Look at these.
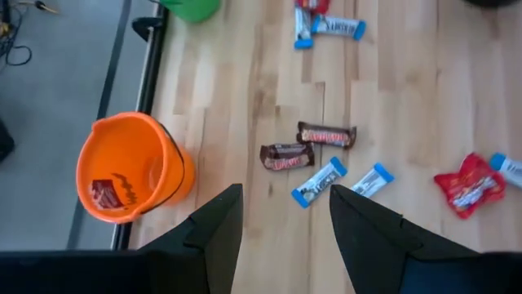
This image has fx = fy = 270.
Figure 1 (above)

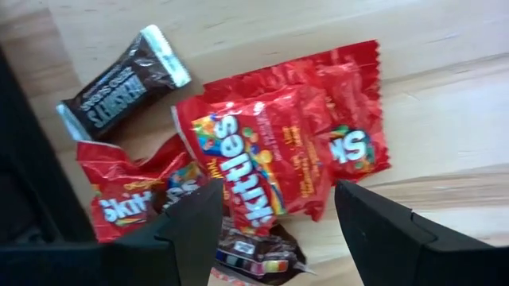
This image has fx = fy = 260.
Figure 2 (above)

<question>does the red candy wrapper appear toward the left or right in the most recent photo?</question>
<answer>left</answer>
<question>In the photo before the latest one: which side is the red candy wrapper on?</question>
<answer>right</answer>
